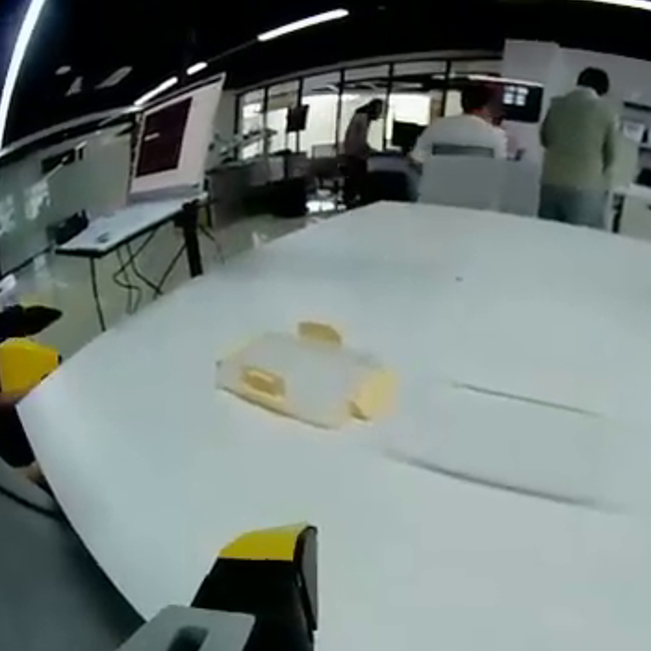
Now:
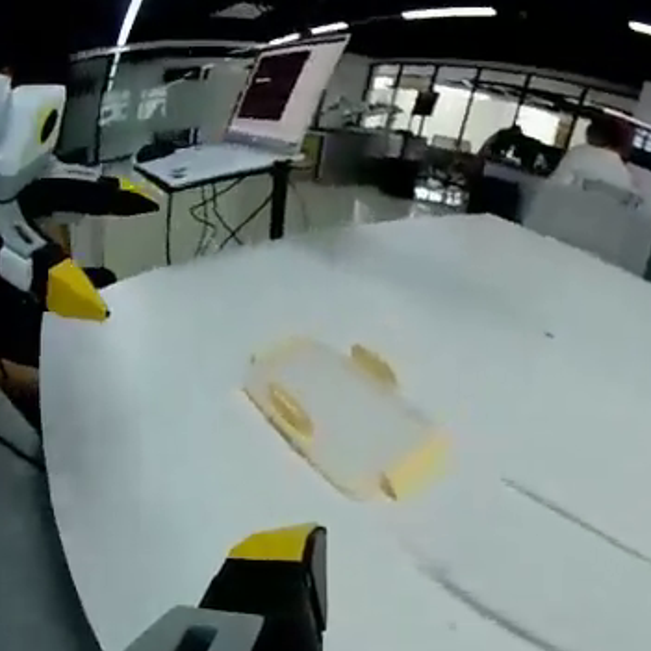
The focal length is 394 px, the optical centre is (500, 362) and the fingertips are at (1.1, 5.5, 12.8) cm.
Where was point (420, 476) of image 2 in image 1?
[382, 398]
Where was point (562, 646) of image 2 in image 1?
[536, 487]
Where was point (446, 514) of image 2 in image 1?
[409, 419]
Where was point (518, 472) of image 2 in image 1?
[464, 376]
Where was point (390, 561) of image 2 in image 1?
[369, 462]
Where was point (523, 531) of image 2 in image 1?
[478, 415]
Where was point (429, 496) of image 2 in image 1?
[394, 411]
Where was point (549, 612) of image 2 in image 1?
[518, 466]
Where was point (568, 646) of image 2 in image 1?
[541, 487]
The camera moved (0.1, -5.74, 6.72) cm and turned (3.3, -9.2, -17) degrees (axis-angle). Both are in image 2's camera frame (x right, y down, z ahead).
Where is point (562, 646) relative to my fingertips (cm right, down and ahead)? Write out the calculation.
In image 1: (536, 487)
Lens distortion: too large to triangulate
Estimated depth ≈ 19.4 cm
Right of the camera ≈ 3.8 cm
Down from the camera ≈ 17.4 cm
Offset = (right, down, depth) - fingertips = (3.8, 17.4, 19.4) - (1.1, 5.5, 12.8) = (2.7, 11.9, 6.6) cm
Between the fingers? no
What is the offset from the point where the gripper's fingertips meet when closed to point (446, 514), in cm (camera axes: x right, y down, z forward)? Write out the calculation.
In image 1: (409, 419)
Lens distortion: too large to triangulate
Estimated depth ≈ 26.2 cm
Right of the camera ≈ -3.9 cm
Down from the camera ≈ 10.7 cm
Offset = (right, down, depth) - fingertips = (-3.9, 10.7, 26.2) - (1.1, 5.5, 12.8) = (-5.0, 5.2, 13.4) cm
Between the fingers? no
